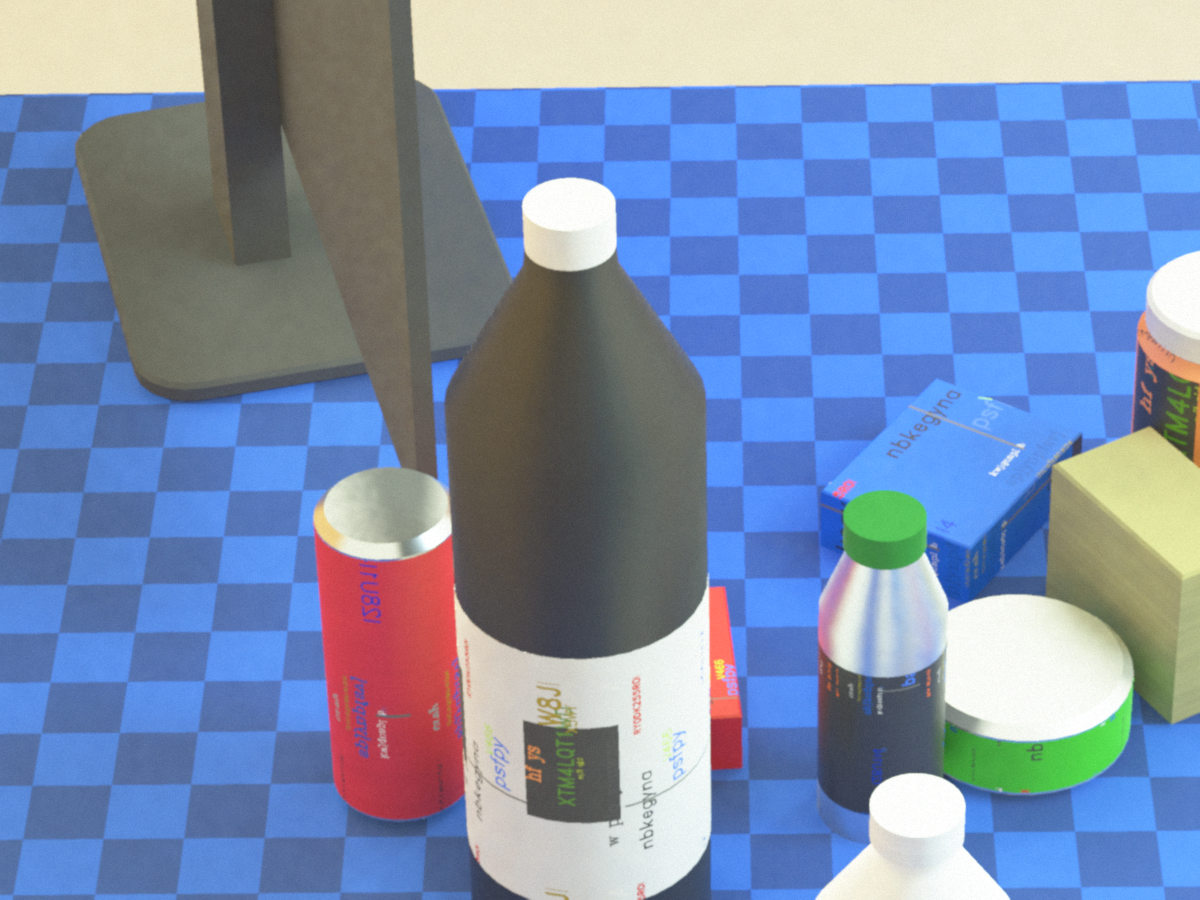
How far does the camera sit from the monitor @ x=250, y=233? Reply in plain English.
=> That's 1.93 m.
How far off is the bottle @ x=581, y=577 from whoever took this picture? Reply in plain English.
=> Somewhere near 1.47 m.
Figure out whether the surface at x=1141, y=405 or the surface at x=869, y=25 is nearer the camera. Reply in plain English.
=> Should be the surface at x=1141, y=405.
How far into the scene is the surface at x=940, y=483, counting from the camera? Reply in plain English.
=> The surface at x=940, y=483 sits about 1.77 m away.
Depth reading at the box @ x=960, y=480? Reply in plain English.
=> 1.77 m or so.
Camera distance of the surface at x=897, y=525? Reply in plain English.
=> The depth is 1.57 m.
How far is the surface at x=419, y=69 from me, looking through this camera? Reply in plain English.
=> Close to 3.62 m.
